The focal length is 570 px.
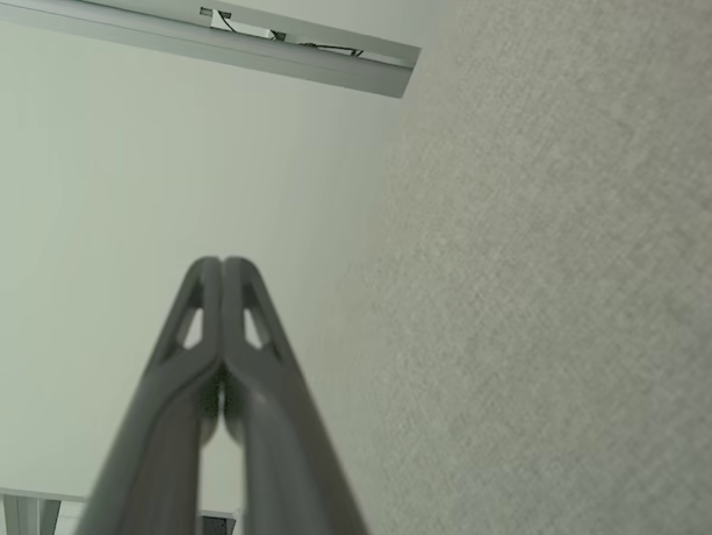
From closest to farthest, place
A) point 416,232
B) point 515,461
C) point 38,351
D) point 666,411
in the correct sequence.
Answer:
1. point 666,411
2. point 515,461
3. point 416,232
4. point 38,351

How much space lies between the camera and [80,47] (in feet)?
1.904

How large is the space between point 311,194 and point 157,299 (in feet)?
0.949

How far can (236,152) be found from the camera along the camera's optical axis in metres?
0.702

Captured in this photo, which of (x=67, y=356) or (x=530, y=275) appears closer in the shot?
(x=530, y=275)

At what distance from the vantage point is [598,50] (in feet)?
0.699

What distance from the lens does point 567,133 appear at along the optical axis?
8.71 inches

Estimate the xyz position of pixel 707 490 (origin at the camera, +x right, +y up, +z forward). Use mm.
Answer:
(85, -54, 160)

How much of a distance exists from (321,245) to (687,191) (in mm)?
662

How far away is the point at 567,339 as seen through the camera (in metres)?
0.207

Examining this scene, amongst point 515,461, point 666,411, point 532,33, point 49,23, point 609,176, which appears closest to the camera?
point 666,411

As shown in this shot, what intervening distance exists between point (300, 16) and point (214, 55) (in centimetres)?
10.5

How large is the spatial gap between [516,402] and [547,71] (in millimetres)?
127

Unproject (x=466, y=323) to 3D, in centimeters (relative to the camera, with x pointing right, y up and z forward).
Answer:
(4.6, -2.4, 26.1)

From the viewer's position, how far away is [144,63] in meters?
0.607

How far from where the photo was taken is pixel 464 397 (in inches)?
10.03

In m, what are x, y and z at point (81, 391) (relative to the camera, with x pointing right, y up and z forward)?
(-0.478, -0.220, 0.933)

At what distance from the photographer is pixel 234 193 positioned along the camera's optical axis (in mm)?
739

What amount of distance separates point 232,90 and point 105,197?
0.747 feet

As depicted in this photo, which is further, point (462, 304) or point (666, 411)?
point (462, 304)

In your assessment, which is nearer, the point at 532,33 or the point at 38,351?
the point at 532,33

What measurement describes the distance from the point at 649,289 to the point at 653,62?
70 mm

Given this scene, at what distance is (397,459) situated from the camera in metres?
0.298
